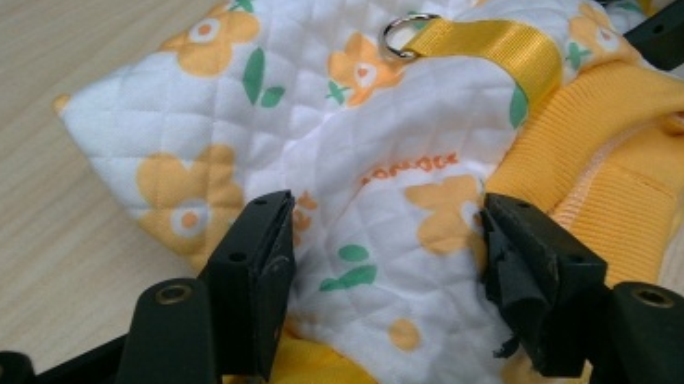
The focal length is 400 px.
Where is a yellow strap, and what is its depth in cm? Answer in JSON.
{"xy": [508, 41], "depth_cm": 10.0}
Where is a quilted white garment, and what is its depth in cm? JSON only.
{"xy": [267, 106], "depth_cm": 10.2}
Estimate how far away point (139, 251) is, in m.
0.120
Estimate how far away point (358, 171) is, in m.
0.098
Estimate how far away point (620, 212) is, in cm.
9.9
